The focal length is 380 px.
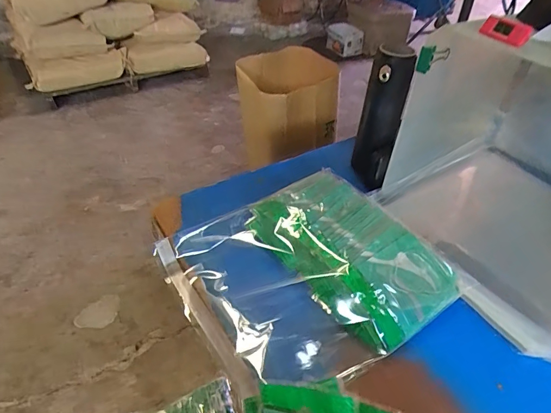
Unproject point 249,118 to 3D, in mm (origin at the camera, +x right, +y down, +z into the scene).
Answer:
(-82, -274, 1172)

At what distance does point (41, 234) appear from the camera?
164.0 cm

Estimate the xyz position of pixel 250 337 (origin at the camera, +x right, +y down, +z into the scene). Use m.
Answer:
(-0.029, 0.154, 0.445)

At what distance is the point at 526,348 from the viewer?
442mm

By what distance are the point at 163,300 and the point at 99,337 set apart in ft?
0.77

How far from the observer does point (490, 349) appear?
44.0 centimetres

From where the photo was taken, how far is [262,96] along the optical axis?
1.07 m

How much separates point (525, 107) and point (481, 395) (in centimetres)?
50.2

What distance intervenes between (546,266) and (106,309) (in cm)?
130.4

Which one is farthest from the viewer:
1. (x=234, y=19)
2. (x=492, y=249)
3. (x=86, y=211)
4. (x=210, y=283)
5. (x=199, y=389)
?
(x=234, y=19)

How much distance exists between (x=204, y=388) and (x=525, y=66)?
1.06m

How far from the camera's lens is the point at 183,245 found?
1.711 ft

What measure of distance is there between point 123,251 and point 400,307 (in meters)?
1.37

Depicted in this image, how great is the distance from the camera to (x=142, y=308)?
4.468 ft

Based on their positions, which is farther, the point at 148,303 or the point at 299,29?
the point at 299,29

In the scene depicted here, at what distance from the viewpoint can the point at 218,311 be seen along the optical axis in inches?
18.49

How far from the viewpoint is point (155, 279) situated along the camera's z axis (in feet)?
4.69

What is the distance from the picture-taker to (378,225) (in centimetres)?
50.3

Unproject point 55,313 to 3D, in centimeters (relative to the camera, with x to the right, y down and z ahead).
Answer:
(-77.1, 37.6, 132.4)

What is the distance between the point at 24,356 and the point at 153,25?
68.11 inches

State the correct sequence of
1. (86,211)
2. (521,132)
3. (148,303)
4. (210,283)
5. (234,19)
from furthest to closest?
(234,19), (86,211), (148,303), (521,132), (210,283)

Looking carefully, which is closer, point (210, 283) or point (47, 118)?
point (210, 283)

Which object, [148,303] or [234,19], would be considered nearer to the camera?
[148,303]
